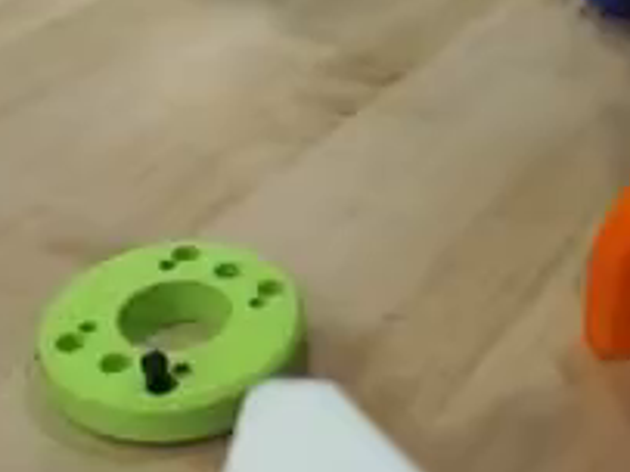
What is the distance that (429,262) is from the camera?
0.462 m

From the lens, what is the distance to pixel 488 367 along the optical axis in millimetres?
409

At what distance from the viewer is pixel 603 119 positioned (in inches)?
21.61

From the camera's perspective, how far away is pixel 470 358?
0.415 meters

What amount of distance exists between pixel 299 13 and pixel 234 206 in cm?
18.5

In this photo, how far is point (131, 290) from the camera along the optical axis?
1.387 ft

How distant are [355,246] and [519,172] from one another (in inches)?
3.66

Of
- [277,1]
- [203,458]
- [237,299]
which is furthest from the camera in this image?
[277,1]

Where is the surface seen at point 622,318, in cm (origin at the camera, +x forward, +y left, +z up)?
(39.6, -11.0, -3.0)

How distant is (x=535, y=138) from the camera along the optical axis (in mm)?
537

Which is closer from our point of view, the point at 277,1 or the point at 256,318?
the point at 256,318

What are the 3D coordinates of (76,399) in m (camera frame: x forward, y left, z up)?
(0.384, 0.074, -0.052)

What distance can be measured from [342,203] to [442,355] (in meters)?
0.104

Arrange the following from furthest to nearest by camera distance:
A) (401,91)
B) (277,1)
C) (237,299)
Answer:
(277,1) > (401,91) > (237,299)

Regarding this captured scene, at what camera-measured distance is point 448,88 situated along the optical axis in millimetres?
574

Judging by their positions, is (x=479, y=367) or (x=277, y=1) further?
(x=277, y=1)

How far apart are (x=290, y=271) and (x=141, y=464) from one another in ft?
0.354

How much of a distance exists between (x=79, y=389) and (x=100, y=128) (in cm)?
19.5

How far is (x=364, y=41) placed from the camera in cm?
61.6

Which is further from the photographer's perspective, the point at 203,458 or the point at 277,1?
the point at 277,1

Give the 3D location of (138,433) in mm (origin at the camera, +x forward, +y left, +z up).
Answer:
(383, 55, -64)

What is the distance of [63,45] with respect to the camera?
620 millimetres

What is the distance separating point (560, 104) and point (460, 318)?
17.5cm
